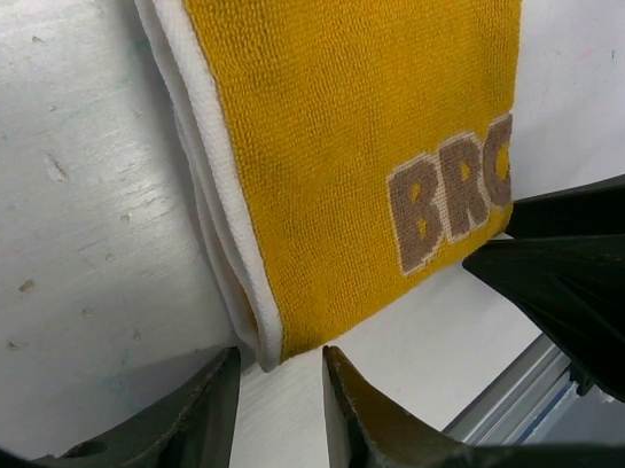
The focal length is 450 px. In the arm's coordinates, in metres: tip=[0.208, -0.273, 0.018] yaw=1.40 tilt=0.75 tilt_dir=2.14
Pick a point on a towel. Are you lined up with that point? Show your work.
Towel: pixel (345, 126)
Where the gripper would land, going straight down: (280, 352)
Offset right in the picture ≈ 0.016 m
Offset up in the picture ≈ 0.072 m
Picture right, in the arm's axes = (cos(yaw), sin(yaw)) = (cos(1.40), sin(1.40)) = (0.170, 0.985)
Picture up, in the arm's axes = (-sin(yaw), cos(yaw)) = (-0.985, 0.170)
Move = offset right × picture right + offset up × picture up = 0.016 × (0.170, 0.985) + 0.072 × (-0.985, 0.170) = (-0.068, 0.028) m
Goal = tip + move = (0.208, -0.273) + (-0.068, 0.028) = (0.140, -0.245) m
Length of the move = √((-0.068)² + 0.028²) = 0.074 m
Lined up (within 0.02 m)? 0.074 ≥ 0.02, so no
